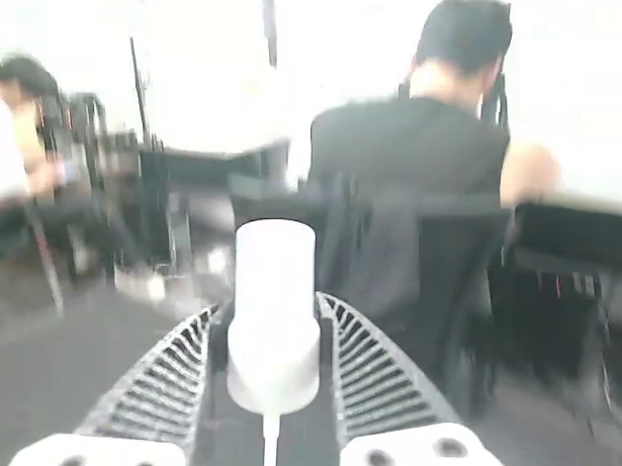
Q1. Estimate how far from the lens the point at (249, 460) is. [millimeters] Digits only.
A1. 438

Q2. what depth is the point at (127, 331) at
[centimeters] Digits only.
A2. 61.4

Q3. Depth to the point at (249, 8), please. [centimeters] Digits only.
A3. 242.8

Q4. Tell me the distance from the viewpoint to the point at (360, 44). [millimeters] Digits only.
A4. 2057

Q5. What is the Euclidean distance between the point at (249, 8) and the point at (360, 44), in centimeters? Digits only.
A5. 74.9

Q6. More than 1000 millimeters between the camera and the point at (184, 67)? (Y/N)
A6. Y.

